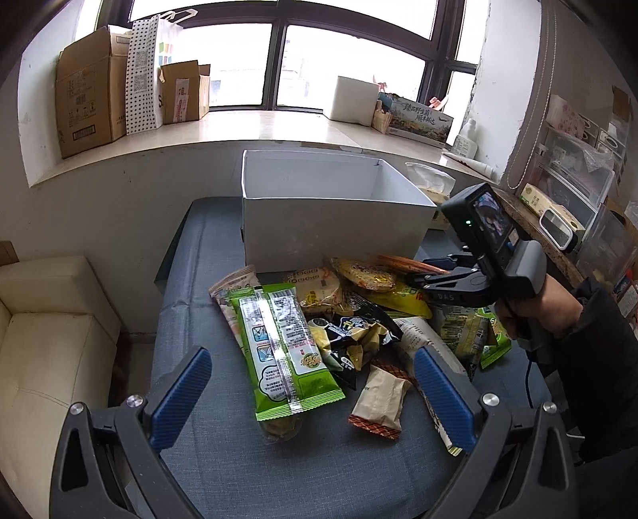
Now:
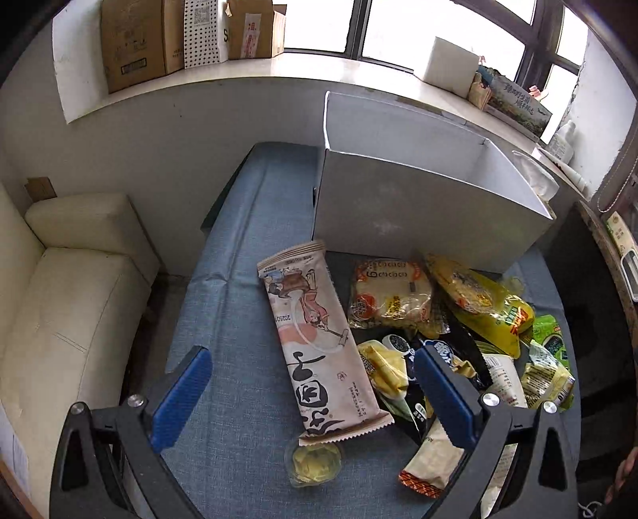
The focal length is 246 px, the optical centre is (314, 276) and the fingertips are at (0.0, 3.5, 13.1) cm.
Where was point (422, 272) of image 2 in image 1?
[331, 272]
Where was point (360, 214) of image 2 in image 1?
[279, 241]
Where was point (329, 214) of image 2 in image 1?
[255, 245]
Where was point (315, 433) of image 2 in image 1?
[278, 399]
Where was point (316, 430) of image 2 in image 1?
[278, 397]
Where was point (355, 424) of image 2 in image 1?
[311, 390]
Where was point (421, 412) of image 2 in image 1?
[347, 363]
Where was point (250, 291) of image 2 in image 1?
[206, 308]
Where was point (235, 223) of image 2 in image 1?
[187, 264]
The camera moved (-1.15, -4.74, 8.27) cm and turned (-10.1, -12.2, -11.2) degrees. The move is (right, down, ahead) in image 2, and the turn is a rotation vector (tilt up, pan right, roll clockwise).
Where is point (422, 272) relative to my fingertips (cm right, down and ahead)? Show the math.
Match in image 1: (331, 272)
Lens distortion: small
Corrected for the turn = (331, 272) rotated by (10.1, 12.2, 11.2) degrees = (391, 236)
Disparity in y = 236 - 272 = -36 px
Pixels from centre = 236 - 276 = -40 px
Depth = (focal length * move down - pixels from centre * move ahead) / disparity = (246 * (-4.74) - (-40) * 8.27) / (-36) = (-1166.04 - (-330.8)) / (-36) = -835.24 / (-36) = 23.2 cm
Right of the camera ~ 11.0 cm
Down from the camera ~ -0.4 cm
Offset = (right, down, depth) - fingertips = (11.0, -0.4, 23.2) - (0.0, 3.5, 13.1) = (11.0, -3.9, 10.1) cm
Between the fingers? no
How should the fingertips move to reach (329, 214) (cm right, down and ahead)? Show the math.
Match in image 1: (255, 245)
Lens distortion: too large to triangulate
Depth by eye ~ 22.3 cm
Right of the camera ~ 1.3 cm
Down from the camera ~ -5.8 cm
Offset = (right, down, depth) - fingertips = (1.3, -5.8, 22.3) - (0.0, 3.5, 13.1) = (1.3, -9.3, 9.2) cm
Between the fingers? no
